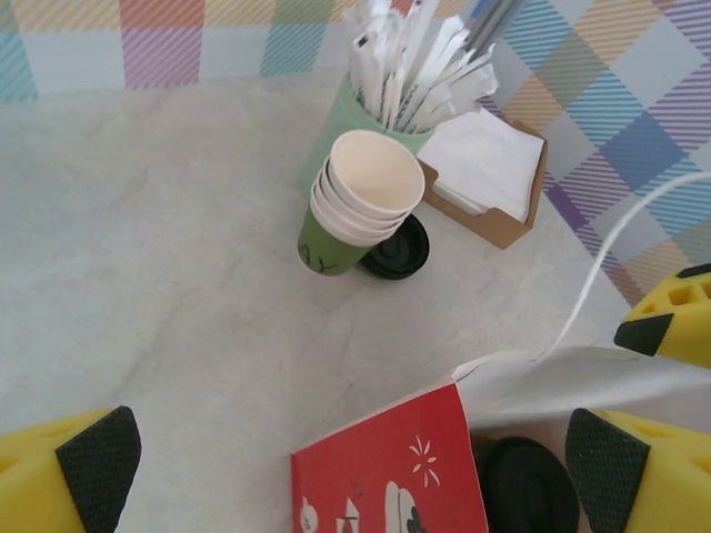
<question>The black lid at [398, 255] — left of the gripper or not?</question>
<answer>No</answer>
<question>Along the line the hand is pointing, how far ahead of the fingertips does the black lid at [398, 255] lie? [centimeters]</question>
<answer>Something like 40.7 cm.</answer>
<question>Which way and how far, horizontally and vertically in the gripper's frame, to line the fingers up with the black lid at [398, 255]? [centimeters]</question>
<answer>Move 5.9 cm right and 14.4 cm down.</answer>
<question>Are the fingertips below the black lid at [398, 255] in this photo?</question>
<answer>Yes.</answer>
